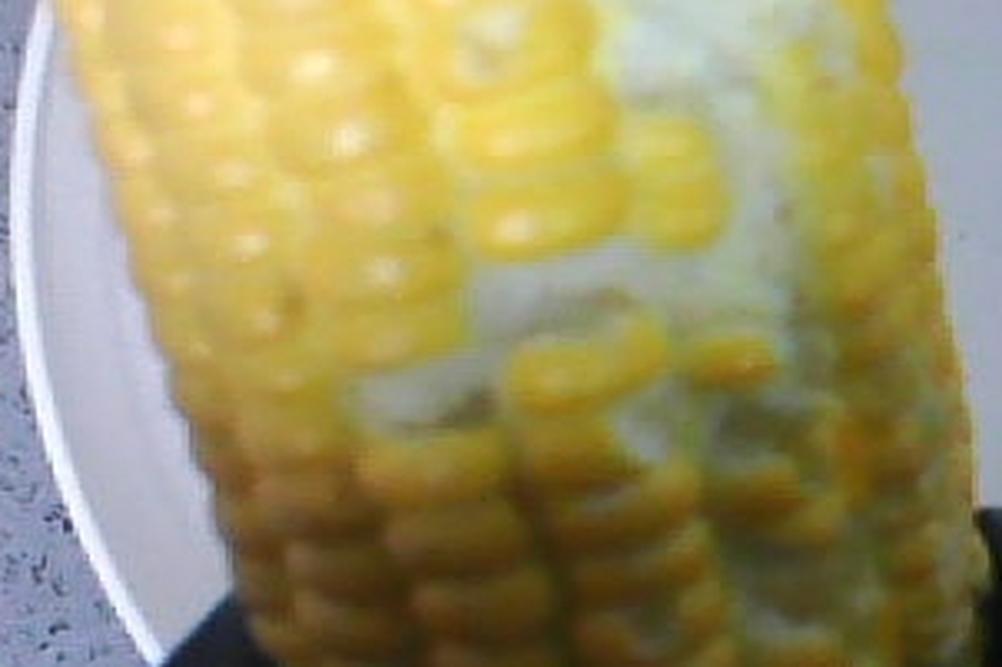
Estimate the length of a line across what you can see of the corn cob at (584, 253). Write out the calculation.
True size: about 4.1 cm
Edge pixels: (167, 357), (921, 171)
Size in the image = sqrt((921 - 167)^2 + (357 - 171)^2) = 777 px
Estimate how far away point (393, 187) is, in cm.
7.8
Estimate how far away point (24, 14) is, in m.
0.256
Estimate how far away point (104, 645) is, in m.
0.253
